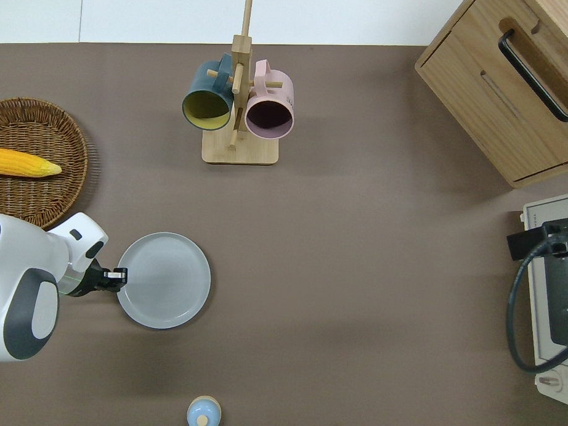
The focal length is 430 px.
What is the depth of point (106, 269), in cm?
72.2
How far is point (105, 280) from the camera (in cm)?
71.8
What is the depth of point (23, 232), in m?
0.53
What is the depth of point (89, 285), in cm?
68.0
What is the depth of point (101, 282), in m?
0.73
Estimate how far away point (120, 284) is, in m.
0.75
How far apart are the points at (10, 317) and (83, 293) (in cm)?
19.3
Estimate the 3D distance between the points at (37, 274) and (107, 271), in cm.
19.7
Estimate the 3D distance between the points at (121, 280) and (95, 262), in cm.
6.2
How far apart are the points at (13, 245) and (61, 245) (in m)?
0.10
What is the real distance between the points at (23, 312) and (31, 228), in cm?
10.9
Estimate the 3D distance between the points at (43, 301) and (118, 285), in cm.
23.2
